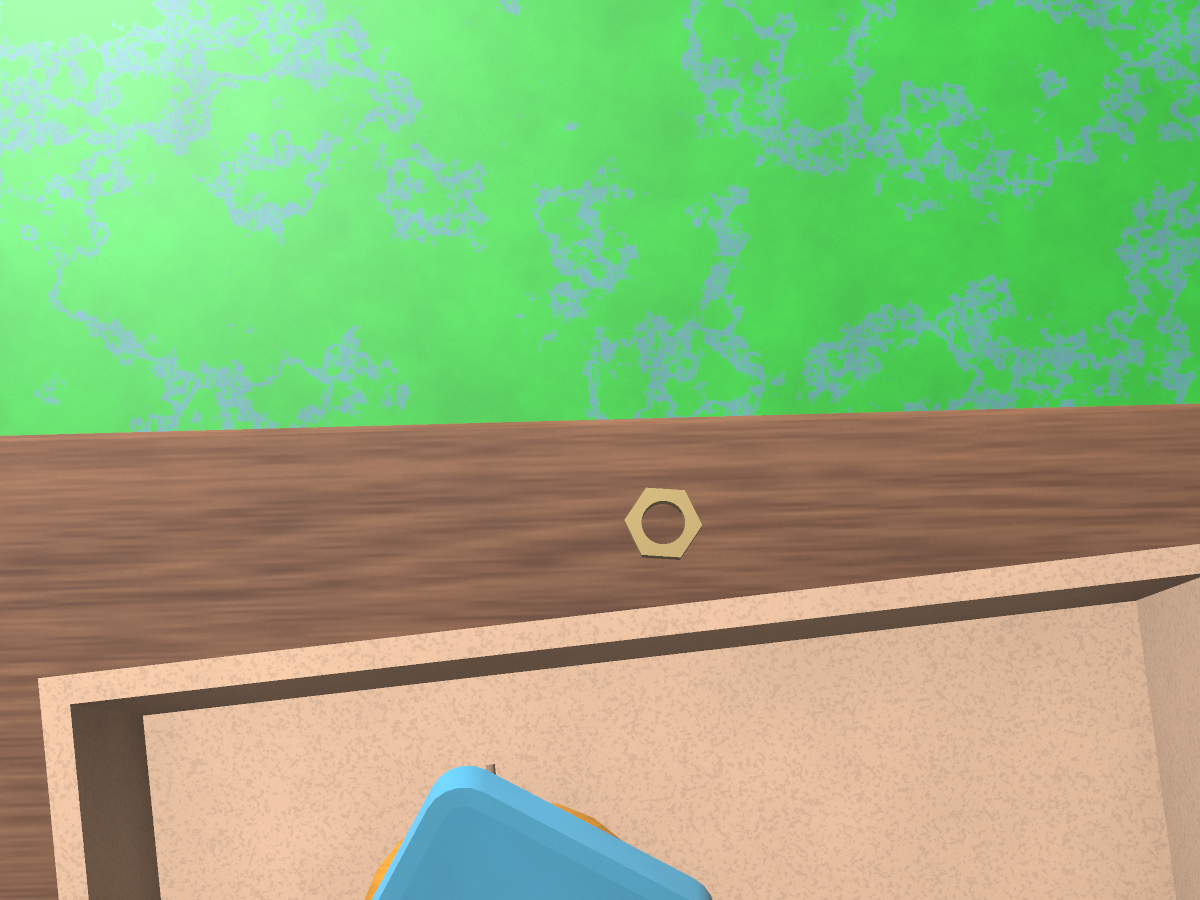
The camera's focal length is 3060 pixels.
Between the spot at pixel (1022, 861) and the spot at pixel (729, 147), what's closest to the camera? Reply in plain English.
The spot at pixel (1022, 861) sits closer.
Between the spot at pixel (477, 176) and the spot at pixel (46, 861), what's closest to the camera? Reply in plain English.
The spot at pixel (46, 861) sits closer.
Between the nut near (670, 499) and the spot at pixel (1139, 373), what's closest to the camera? Reply in plain English.
The nut near (670, 499) sits closer.
